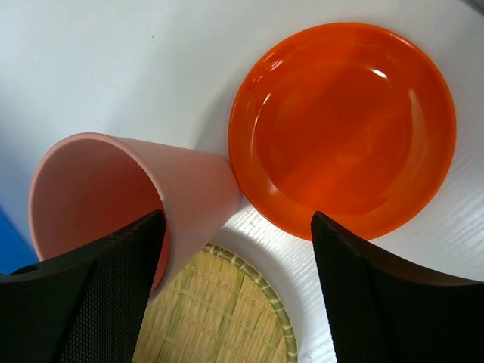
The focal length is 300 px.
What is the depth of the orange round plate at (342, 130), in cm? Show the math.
Real span ~ 15.1 cm
Opposite edges: (228, 132), (455, 129)
Span in pixels = sqrt((455 - 228)**2 + (132 - 129)**2) = 227 px
Depth = focal length * real span / span in pixels = 300 * 15.1 / 227 = 20.0 cm
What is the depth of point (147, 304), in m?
0.12
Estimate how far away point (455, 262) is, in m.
0.20
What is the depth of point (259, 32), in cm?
22.9
